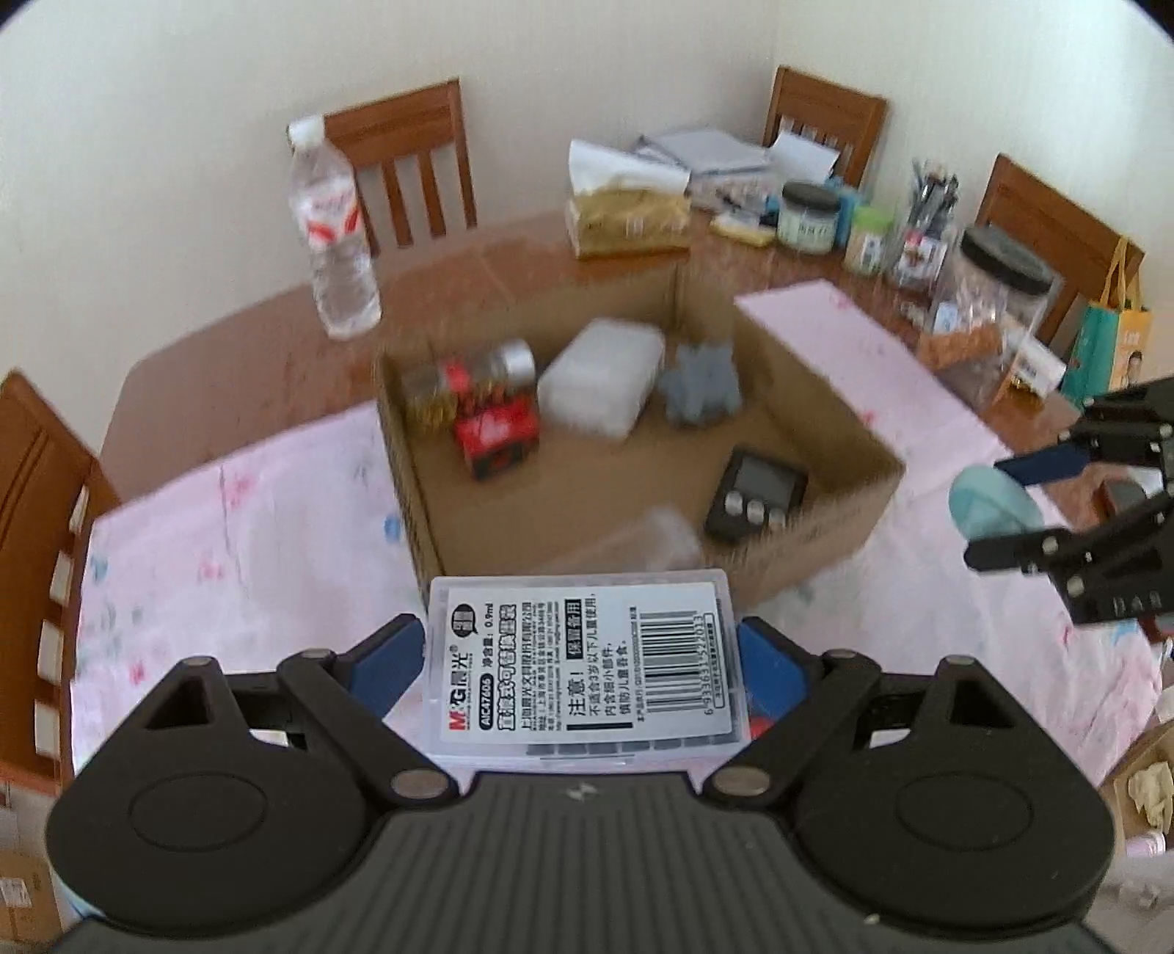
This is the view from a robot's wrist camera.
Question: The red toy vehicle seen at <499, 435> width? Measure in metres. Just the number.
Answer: 0.053

